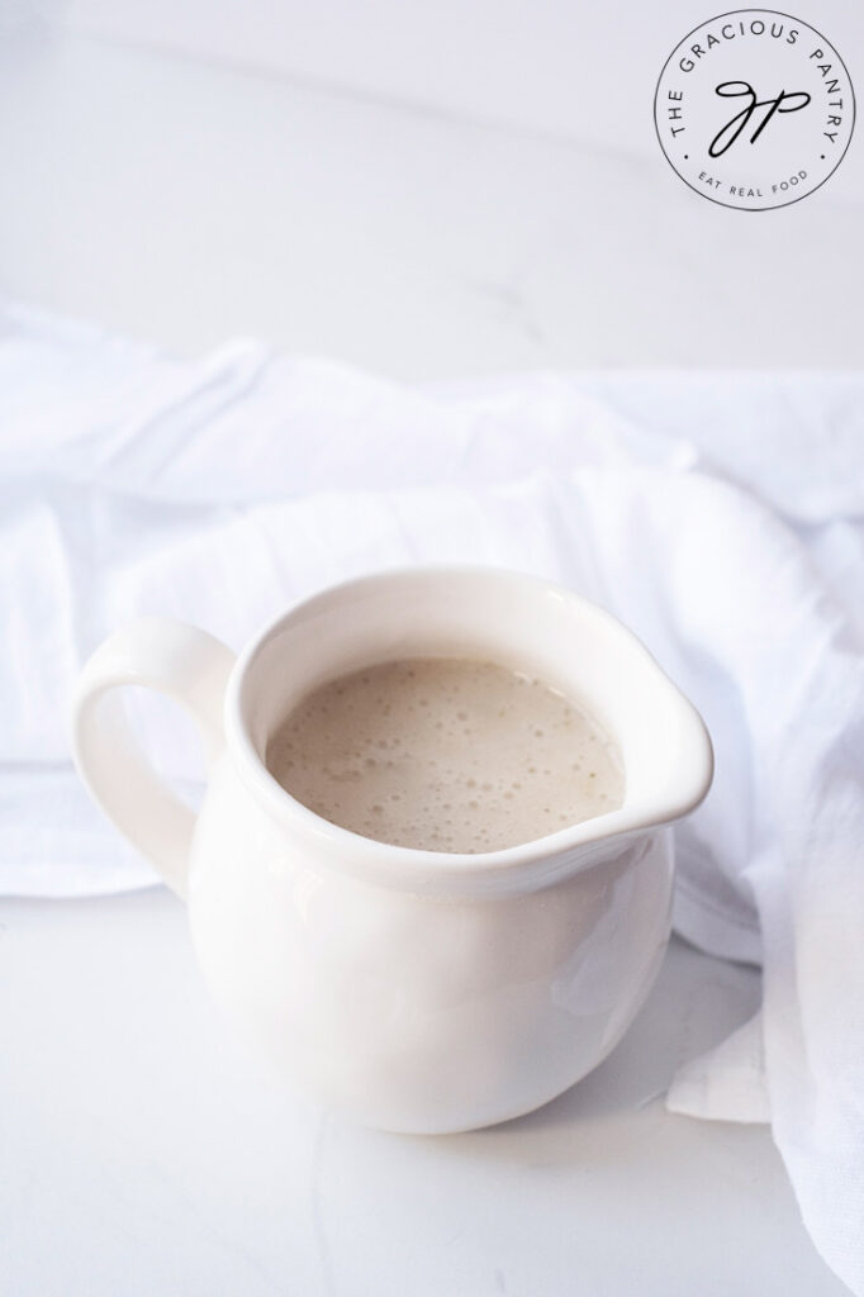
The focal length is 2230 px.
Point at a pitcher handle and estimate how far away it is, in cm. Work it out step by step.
Pixel: (122, 752)
Edge pixels: (156, 617), (166, 882)
Apparent span = √((166 − 156)² + (882 − 617)²) = 265 px
True span ≈ 5.1 cm
Depth = focal length × true span / apparent span = 2230 × 5.1 / 265 = 42.9 cm
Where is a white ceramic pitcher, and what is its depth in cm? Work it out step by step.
Pixel: (390, 916)
Edge pixels: (95, 656), (640, 998)
Apparent span = √((640 − 95)² + (998 − 656)²) = 643 px
True span ≈ 11.8 cm
Depth = focal length × true span / apparent span = 2230 × 11.8 / 643 = 40.9 cm
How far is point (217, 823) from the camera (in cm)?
41.9
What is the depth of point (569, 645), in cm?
44.7
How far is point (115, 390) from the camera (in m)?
0.57
